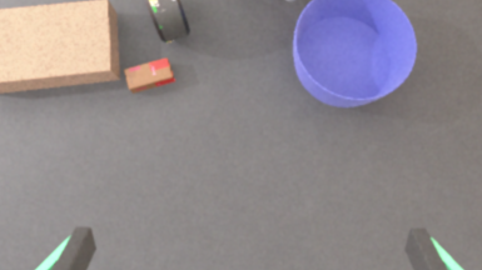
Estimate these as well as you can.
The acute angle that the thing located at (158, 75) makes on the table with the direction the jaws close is 18°.
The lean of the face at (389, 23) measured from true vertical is 7°.
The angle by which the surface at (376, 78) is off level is 0°.
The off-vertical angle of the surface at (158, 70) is 90°.
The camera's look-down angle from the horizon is 79°.
